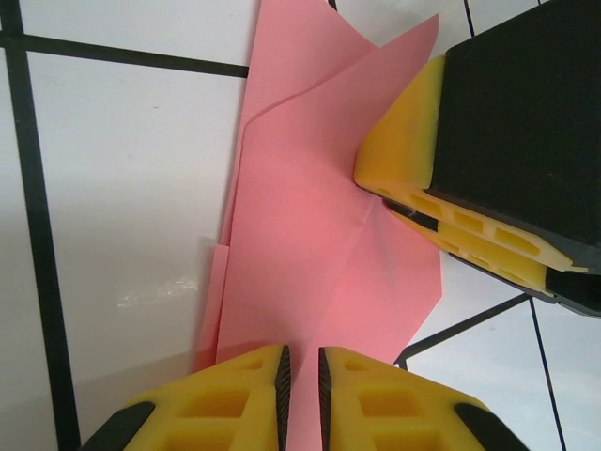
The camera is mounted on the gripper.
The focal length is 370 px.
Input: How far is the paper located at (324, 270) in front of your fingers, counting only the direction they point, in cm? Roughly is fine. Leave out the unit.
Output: 3
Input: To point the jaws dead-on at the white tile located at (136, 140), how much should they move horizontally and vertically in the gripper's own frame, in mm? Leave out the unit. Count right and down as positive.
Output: -42, -51
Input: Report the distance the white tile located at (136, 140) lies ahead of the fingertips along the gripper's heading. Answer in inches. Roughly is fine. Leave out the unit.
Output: 1
